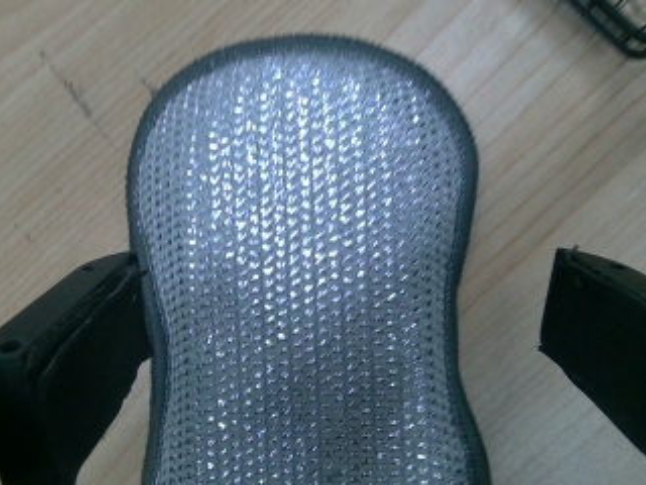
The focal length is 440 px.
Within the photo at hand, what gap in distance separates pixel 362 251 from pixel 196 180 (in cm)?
4.9

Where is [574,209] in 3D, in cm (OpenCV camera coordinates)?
(7.1, -1.0, 12.9)

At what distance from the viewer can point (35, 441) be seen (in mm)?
57

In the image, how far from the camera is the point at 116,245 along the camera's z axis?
137mm

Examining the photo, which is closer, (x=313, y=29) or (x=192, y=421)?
(x=192, y=421)

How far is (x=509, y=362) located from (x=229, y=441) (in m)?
0.081

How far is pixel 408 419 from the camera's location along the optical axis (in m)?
0.116

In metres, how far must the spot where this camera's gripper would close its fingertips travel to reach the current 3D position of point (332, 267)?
0.003

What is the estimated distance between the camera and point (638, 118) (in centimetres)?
12.9

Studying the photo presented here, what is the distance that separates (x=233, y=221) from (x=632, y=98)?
118mm

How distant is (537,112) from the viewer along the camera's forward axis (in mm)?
130

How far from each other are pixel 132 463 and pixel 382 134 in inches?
4.98

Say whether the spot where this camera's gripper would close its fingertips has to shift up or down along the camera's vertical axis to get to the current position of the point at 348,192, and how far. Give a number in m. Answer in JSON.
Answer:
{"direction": "up", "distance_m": 0.021}

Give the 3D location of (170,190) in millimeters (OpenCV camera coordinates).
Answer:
(-43, -14, 120)

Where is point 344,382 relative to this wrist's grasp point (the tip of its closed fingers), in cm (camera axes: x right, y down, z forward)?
(0.3, 2.9, 0.2)

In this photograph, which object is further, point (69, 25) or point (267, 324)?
point (69, 25)

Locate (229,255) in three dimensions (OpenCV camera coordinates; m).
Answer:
(-0.025, 0.004, 0.117)

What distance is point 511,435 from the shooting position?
0.128 meters

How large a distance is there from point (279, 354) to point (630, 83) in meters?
0.125

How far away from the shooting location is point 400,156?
0.390 ft

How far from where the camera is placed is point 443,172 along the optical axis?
120 millimetres

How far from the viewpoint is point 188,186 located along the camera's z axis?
11.9 centimetres

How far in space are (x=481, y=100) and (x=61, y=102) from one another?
0.436ft

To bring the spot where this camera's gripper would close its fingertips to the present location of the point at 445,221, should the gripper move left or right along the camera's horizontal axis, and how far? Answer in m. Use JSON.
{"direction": "right", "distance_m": 0.030}
